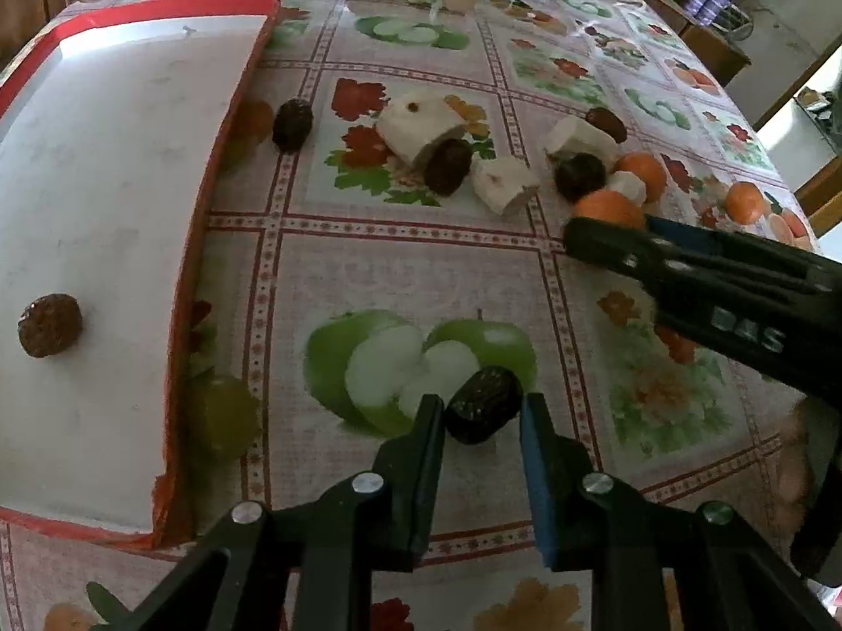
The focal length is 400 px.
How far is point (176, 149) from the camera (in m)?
0.137
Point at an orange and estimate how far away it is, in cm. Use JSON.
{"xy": [641, 165], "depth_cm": 21.4}
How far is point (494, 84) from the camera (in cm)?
24.1
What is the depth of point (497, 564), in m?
0.115
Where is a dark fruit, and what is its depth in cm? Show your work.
Position in the image: (488, 401)
Edges: (464, 383), (501, 427)
Apparent size = √((501 - 464)² + (427 - 383)²) = 57 px
True size ≈ 1.7 cm
Distance = focal length × true size / apparent size = 400 × 1.7 / 57 = 11.9 cm
